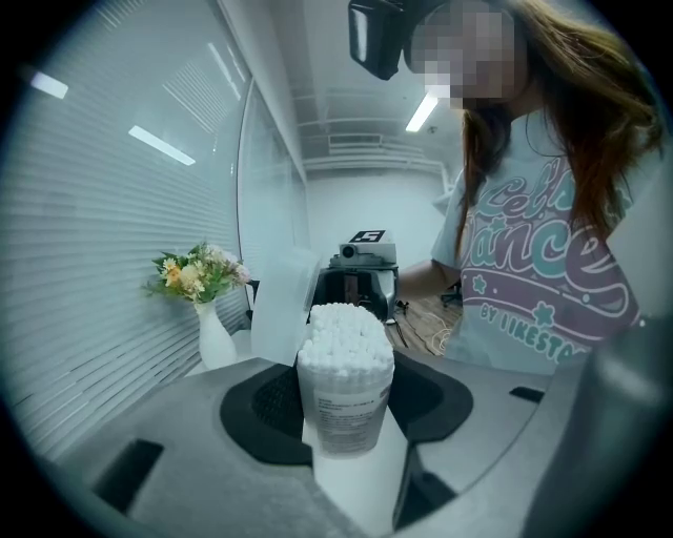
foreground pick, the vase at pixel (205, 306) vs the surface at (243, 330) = The vase at pixel (205, 306).
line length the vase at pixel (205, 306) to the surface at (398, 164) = 11 feet.
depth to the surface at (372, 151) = 8 feet.
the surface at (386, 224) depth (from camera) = 10 feet.
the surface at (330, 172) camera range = 9 feet.
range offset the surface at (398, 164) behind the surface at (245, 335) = 7 feet.
